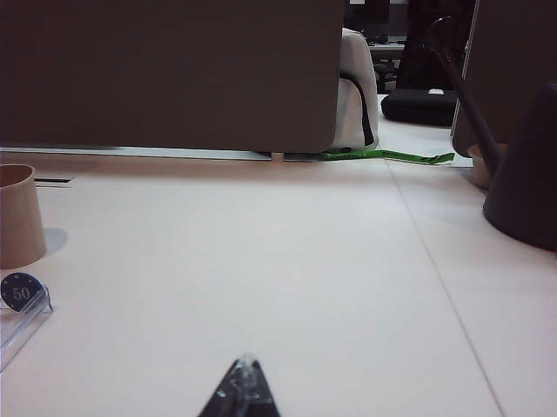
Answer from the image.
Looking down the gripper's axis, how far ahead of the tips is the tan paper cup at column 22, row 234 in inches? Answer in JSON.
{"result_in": 10.4}
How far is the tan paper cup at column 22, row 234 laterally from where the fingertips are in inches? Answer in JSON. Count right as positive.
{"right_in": -10.4}
